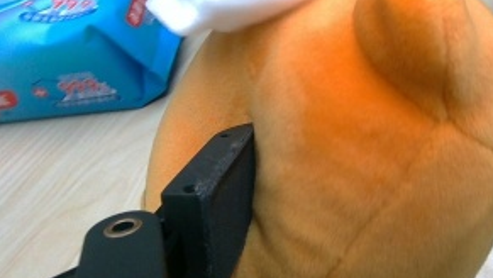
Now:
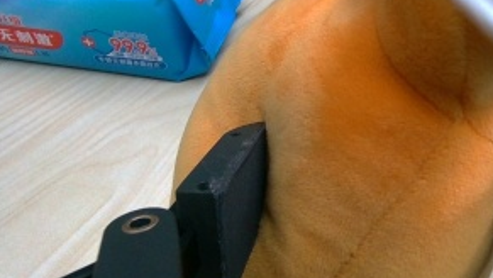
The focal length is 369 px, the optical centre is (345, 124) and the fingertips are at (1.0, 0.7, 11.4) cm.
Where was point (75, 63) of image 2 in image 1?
[37, 115]
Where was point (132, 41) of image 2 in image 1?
[81, 81]
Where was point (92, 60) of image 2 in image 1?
[51, 108]
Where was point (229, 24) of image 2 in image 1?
[179, 38]
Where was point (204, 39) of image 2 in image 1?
[149, 62]
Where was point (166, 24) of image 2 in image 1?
[106, 56]
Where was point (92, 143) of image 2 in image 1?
[65, 189]
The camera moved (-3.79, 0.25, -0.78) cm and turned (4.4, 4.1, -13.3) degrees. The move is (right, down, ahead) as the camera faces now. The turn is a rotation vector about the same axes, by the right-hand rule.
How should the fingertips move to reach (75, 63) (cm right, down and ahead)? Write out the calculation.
Match in image 1: (37, 115)
Lens distortion: small
Without the rotation = (37, 115) rotated by (-4.4, -4.1, 13.3) degrees = (0, 65)
Disparity in x = 0 - 75 = -75 px
Pixels from centre = 0 - 345 = -345 px
Depth = (focal length * move right - pixels from centre * move ahead) / disparity = (369 * (-3.79) - (-345) * (-0.78)) / (-75) = (-1398.51 - 269.1) / (-75) = -1667.61 / (-75) = 22.2 cm
Right of the camera: about -16.4 cm
Down from the camera: about -3.7 cm
From the fingertips = (right, down, depth) - fingertips = (-16.4, -3.7, 22.2) - (1.0, 0.7, 11.4) = (-17.4, -4.4, 10.8) cm
Would the fingertips close on that exact spot? no
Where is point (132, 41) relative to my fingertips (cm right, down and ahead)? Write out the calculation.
Match in image 1: (81, 81)
Lens distortion: small
Without the rotation = (81, 81) rotated by (-4.4, -4.1, 13.3) degrees = (58, 43)
Disparity in x = 58 - 132 = -74 px
Pixels from centre = 58 - 345 = -287 px
Depth = (focal length * move right - pixels from centre * move ahead) / disparity = (369 * (-3.79) - (-287) * (-0.78)) / (-74) = (-1398.51 - 223.86) / (-74) = -1622.37 / (-74) = 21.9 cm
Right of the camera = (x - centre x) * depth / focal length = (132 - 345) * 21.9 / 369 = -12.6 cm
Down from the camera = (y - centre y) * depth / focal length = (41 - 124) * 21.9 / 369 = -4.9 cm
From the fingertips = (right, down, depth) - fingertips = (-12.6, -4.9, 21.9) - (1.0, 0.7, 11.4) = (-13.6, -5.6, 10.5) cm
Would the fingertips close on that exact spot? no
